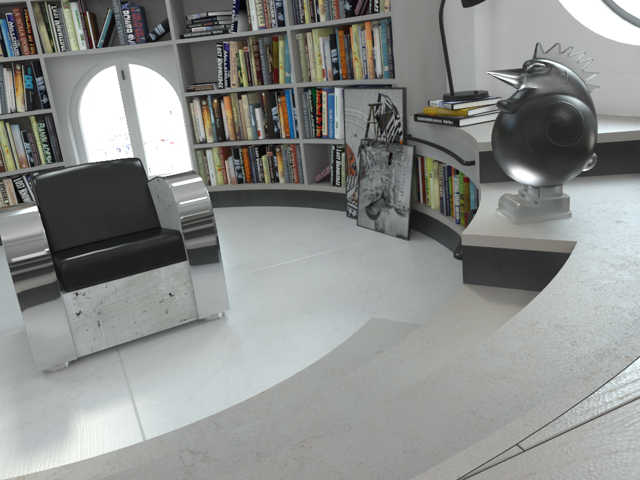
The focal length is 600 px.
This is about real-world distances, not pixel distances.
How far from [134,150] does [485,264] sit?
3.78 meters

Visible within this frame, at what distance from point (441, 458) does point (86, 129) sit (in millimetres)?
28299

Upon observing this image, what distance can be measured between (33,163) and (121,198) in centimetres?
190

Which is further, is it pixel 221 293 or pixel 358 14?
pixel 358 14

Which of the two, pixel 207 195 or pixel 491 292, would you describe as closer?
pixel 491 292

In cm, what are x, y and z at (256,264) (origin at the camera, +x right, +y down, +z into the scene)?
(-36, 14, 335)

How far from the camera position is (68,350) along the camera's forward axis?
2399 mm

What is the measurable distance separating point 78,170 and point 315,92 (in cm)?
186

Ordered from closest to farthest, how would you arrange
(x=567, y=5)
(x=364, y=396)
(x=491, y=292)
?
(x=364, y=396) < (x=491, y=292) < (x=567, y=5)

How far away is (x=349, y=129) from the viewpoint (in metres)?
3.85

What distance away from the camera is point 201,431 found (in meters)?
1.64

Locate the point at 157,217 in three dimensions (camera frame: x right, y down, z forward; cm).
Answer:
(-79, -11, 288)

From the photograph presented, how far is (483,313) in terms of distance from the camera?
175 cm

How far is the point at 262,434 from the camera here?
1.32m

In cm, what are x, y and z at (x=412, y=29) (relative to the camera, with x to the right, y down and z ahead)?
(53, -121, 338)

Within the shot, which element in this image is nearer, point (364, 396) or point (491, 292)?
point (364, 396)

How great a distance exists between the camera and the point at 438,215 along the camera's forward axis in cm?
333

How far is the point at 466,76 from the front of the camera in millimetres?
3401

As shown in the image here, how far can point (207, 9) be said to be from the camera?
14.7 feet

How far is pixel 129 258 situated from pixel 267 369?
75 cm

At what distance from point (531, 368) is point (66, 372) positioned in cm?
192

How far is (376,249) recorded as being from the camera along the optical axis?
11.1 ft

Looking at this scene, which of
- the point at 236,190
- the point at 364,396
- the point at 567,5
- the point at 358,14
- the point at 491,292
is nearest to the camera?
the point at 364,396
